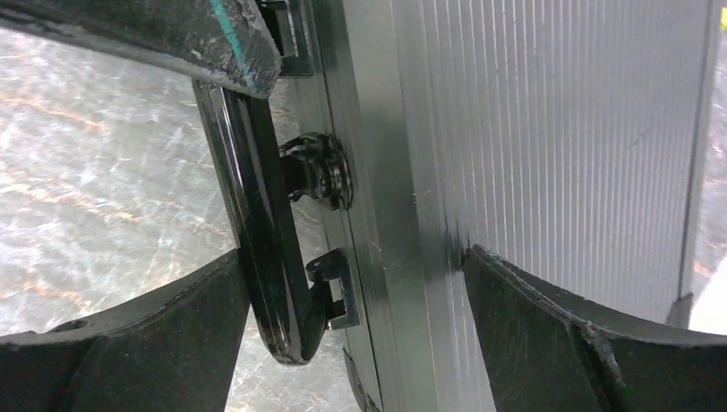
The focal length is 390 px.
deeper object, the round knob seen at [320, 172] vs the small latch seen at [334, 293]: the small latch
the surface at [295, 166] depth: 6 inches
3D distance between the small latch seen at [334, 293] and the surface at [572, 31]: 6 inches
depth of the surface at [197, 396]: 4 inches
